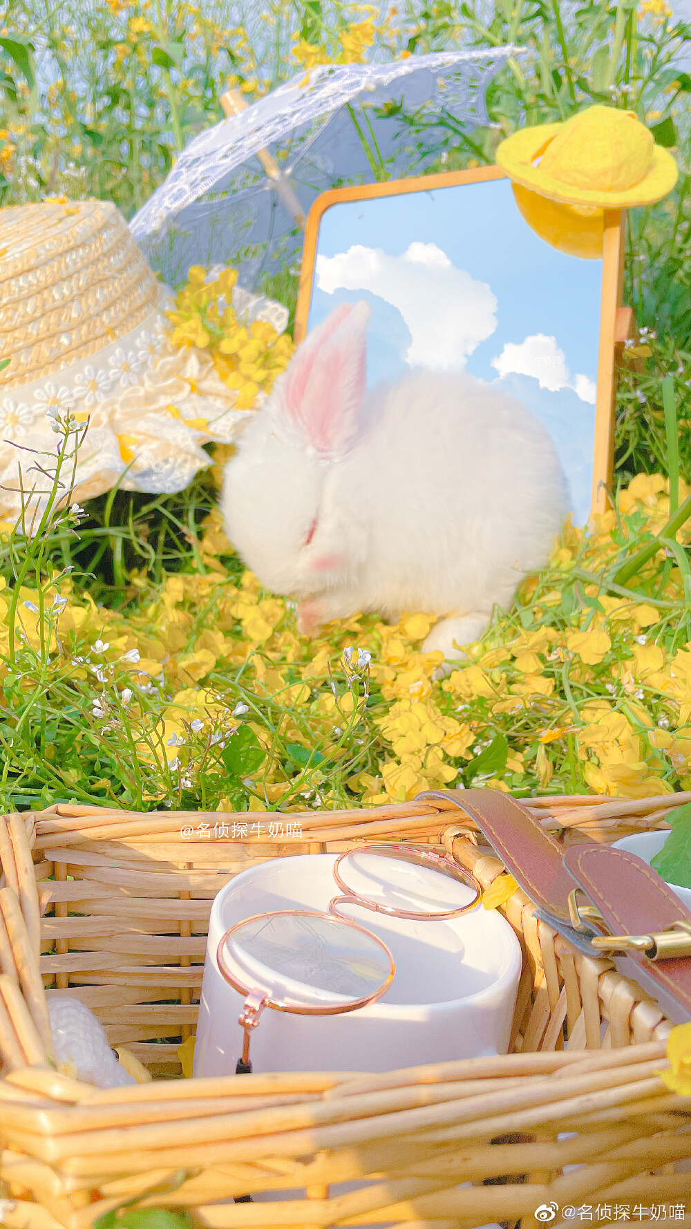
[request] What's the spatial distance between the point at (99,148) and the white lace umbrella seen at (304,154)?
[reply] 0.200 metres
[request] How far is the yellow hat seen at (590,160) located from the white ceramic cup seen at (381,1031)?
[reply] 0.484 metres
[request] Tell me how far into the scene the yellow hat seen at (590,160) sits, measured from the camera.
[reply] 0.641 metres
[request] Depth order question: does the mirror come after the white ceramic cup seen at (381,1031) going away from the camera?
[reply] yes
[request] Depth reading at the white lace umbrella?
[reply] 0.787 metres
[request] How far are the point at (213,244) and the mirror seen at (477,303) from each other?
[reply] 0.242 metres
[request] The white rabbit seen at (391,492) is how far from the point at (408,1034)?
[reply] 0.299 metres
